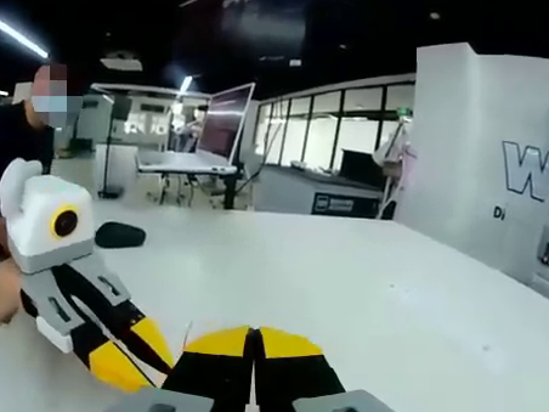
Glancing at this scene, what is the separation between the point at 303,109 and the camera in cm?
526.9

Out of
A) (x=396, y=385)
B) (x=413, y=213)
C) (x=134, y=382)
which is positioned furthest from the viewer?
(x=413, y=213)

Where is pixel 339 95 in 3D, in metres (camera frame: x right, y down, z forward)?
(1.332, -2.187, 4.682)

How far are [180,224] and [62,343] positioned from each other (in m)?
0.463

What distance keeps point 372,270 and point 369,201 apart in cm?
242.9

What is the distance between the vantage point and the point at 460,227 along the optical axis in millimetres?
2070

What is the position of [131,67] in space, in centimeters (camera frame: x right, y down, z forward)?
(-282.1, -287.5, 409.0)

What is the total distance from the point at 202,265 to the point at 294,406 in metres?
0.381

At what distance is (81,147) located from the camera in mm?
4046

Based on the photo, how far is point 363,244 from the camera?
27.55 inches

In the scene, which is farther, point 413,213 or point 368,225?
point 413,213

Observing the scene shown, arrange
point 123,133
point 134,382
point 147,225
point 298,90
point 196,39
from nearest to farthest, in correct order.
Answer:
point 134,382 < point 147,225 < point 196,39 < point 123,133 < point 298,90

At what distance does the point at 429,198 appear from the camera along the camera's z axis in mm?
2410

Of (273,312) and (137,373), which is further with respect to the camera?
(273,312)

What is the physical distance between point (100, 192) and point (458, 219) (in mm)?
4557

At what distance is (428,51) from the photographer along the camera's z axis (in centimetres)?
229.9

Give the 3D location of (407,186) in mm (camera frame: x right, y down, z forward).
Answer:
(1534, -225, 2672)

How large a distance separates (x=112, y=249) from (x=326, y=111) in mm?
5162

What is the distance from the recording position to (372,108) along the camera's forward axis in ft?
13.235

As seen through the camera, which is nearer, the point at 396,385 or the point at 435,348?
the point at 396,385

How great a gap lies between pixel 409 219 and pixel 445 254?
2.070m

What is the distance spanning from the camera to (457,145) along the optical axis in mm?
2114

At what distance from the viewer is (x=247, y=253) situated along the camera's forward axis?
1.622 ft
